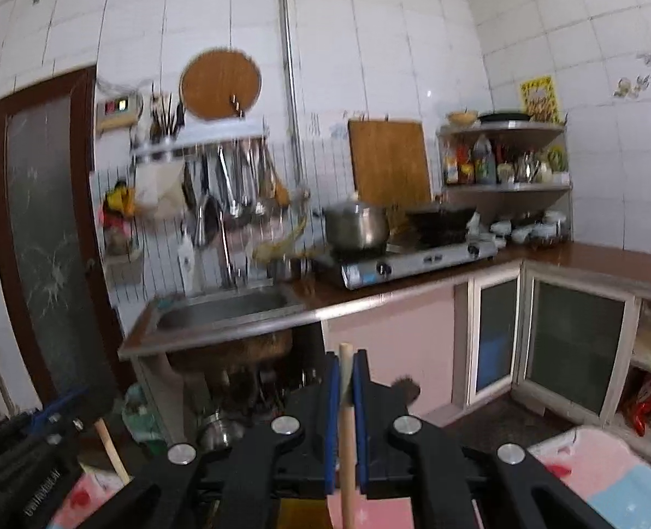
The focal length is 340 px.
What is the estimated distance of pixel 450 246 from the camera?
123.5cm

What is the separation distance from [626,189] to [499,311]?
93.4 centimetres

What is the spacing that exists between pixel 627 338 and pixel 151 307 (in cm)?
177.6

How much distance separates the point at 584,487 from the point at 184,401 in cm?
142.3

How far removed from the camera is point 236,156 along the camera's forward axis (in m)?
1.33

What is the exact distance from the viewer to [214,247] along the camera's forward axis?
137.8 centimetres

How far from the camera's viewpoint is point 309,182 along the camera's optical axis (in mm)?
1495

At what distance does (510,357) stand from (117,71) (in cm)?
222.5

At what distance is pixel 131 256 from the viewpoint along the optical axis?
44.43 inches

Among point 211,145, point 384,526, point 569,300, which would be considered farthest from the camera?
point 211,145

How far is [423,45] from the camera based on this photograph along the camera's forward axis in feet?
5.26

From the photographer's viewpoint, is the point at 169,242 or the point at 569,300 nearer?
the point at 569,300

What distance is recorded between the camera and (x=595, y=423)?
35.67 inches

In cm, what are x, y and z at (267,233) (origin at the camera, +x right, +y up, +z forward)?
(-25.0, 13.3, 143.0)

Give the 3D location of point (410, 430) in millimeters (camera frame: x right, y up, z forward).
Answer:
(20, -40, 73)

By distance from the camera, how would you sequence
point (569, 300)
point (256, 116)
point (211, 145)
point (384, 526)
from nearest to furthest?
point (384, 526) < point (569, 300) < point (211, 145) < point (256, 116)

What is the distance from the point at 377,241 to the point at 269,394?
77.1 centimetres

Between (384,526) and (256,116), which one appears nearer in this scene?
(384,526)

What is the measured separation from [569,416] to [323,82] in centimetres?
187.8

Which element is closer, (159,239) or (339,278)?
(339,278)

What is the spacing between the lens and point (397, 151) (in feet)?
5.28

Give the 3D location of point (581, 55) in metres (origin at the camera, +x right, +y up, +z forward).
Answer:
(1.308, 1.111, 1.109)

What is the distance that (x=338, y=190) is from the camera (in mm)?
1550
